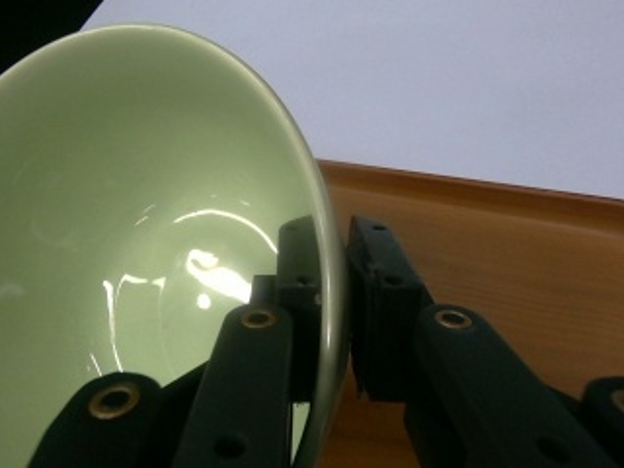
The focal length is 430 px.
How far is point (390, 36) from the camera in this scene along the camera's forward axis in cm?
27.2

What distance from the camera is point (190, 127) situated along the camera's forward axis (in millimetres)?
149

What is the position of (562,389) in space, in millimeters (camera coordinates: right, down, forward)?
(83, 52, 145)

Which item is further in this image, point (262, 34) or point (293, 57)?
point (262, 34)

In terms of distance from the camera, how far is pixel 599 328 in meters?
0.15

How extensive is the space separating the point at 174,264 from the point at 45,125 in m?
0.07

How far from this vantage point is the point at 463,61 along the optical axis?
0.24 meters

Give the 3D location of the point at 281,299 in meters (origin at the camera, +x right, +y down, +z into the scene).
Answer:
(-0.006, 0.012, 0.078)

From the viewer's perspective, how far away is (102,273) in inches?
6.86

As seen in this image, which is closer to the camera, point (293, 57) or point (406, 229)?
point (406, 229)

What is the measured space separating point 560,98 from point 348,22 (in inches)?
6.10

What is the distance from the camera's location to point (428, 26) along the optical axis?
0.26 meters

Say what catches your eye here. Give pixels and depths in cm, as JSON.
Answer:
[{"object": "tray", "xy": [543, 256], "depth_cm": 16.7}, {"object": "bowl", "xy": [92, 242], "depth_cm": 17.3}]

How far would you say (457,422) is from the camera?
0.06 meters

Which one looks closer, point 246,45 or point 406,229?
point 406,229

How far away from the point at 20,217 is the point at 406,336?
158mm

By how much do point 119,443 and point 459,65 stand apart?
24.6 cm

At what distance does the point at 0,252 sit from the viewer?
158 millimetres
